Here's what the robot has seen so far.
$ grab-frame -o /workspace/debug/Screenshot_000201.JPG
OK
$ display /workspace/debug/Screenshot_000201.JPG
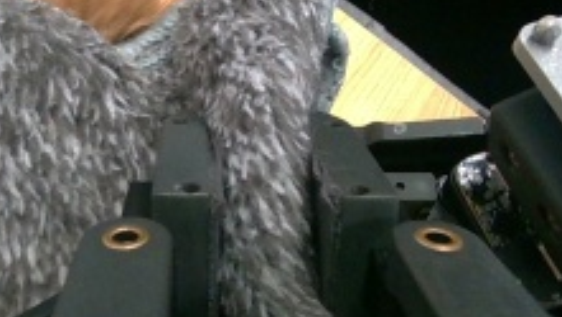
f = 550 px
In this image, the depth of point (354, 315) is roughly 0.087 metres.
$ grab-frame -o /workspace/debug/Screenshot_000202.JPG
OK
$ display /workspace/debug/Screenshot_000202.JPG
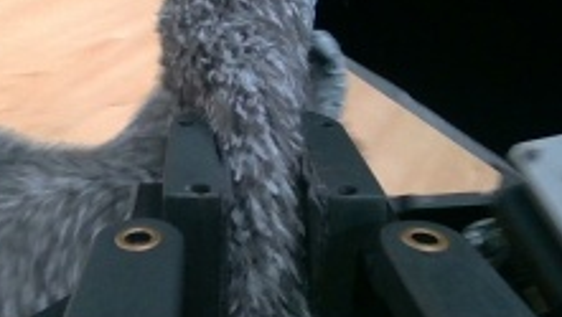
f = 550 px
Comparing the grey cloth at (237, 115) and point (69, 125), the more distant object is point (69, 125).
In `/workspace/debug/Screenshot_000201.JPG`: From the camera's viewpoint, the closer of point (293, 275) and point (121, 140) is point (293, 275).
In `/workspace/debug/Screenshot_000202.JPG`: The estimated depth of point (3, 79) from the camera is 0.343 metres.
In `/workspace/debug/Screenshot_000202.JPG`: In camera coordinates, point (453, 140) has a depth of 0.500 metres.
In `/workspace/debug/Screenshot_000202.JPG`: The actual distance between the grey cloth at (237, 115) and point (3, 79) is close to 0.301 metres.
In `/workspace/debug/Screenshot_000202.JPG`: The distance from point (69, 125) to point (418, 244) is 0.304 metres.
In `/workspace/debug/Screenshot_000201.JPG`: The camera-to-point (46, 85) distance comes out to 0.131 metres.
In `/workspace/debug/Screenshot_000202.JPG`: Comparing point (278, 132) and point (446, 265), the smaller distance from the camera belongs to point (446, 265).
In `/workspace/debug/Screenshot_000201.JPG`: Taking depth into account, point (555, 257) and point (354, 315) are 0.079 metres apart.
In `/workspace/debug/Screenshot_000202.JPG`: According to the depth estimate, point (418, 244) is 0.077 metres from the camera.
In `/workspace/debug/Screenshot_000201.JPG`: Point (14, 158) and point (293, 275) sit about 0.070 metres from each other.
